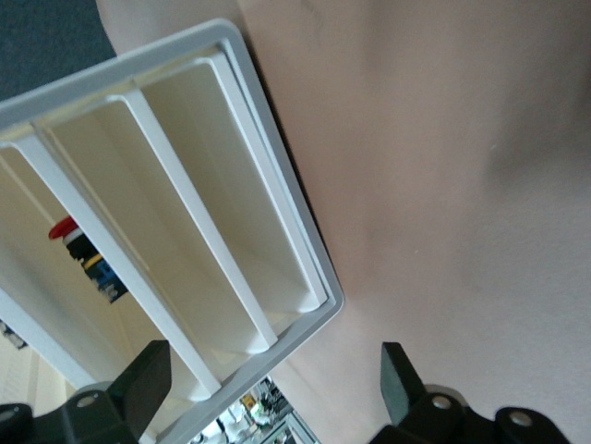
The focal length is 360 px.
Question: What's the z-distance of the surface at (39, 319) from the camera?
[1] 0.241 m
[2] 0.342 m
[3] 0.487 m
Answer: [1] 0.241 m

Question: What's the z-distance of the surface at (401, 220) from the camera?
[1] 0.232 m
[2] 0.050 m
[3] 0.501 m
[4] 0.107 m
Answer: [1] 0.232 m

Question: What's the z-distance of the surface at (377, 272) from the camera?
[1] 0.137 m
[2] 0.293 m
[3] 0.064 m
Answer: [2] 0.293 m

